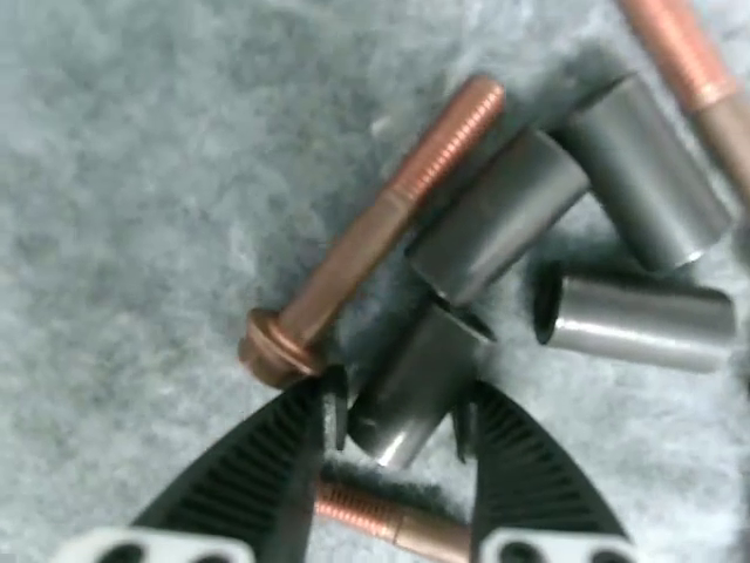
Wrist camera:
Q1. vertically in the picture, does the copper bolt at pixel (279, 351) go down or up to reach the smooth grey metal sleeve at pixel (532, 182)?
A1. up

Q2. Would the smooth grey metal sleeve at pixel (532, 182) turn out too wide for fingers spreading to 3 centimeters? Write 1 for yes and 0 for no.
A2. 0

Q3. left or right: which way must the smooth grey metal sleeve at pixel (532, 182) shift to be centred horizontally in the frame?
A3. left

Q4. Direction check: does moving the copper bolt at pixel (279, 351) to the smooth grey metal sleeve at pixel (532, 182) mean going left or right in the image?
A4. right

